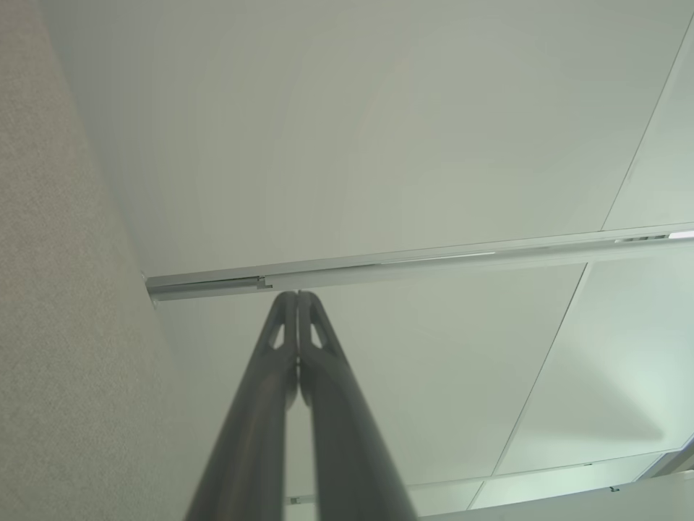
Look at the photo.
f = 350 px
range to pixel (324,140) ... 0.62 m
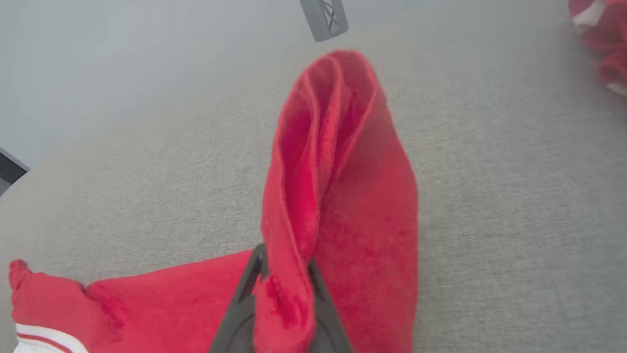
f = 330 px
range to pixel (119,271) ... 0.25 m
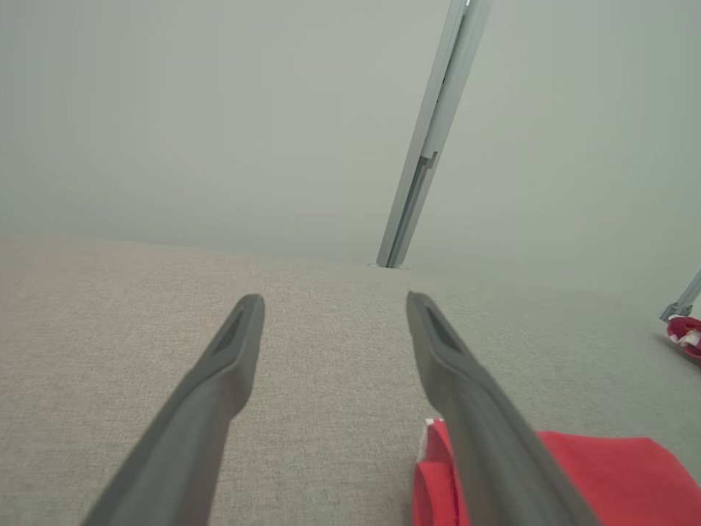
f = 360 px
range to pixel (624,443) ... 0.21 m
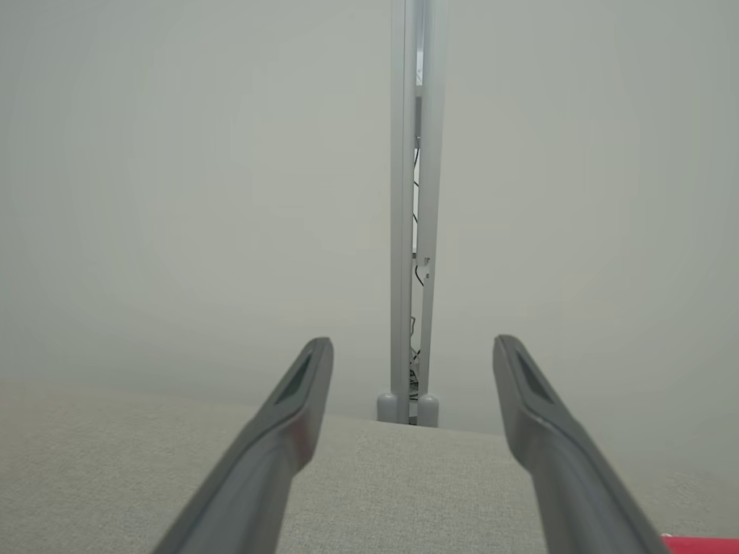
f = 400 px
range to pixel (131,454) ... 0.39 m
